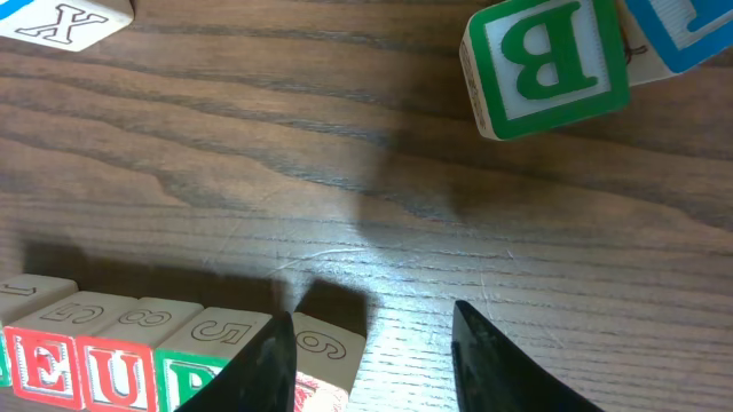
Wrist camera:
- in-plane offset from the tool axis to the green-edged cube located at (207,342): left 5.2 centimetres, then down 2.3 centimetres
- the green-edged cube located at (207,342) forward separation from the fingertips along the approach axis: 2.1 centimetres
